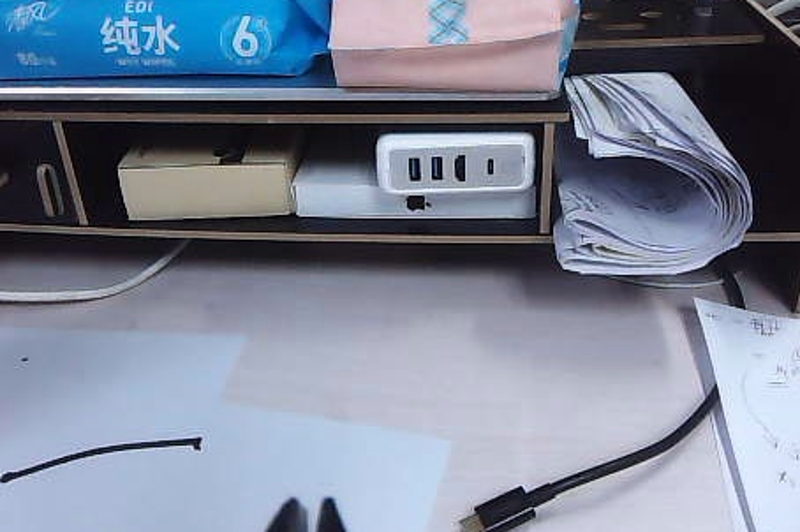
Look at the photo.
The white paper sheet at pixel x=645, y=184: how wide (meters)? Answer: 0.084
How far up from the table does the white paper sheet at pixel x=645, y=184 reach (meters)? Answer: 0.109
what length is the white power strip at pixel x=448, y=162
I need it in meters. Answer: 0.077
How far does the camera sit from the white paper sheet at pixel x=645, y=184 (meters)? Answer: 0.379
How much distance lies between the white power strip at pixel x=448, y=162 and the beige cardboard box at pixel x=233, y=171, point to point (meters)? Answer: 0.113
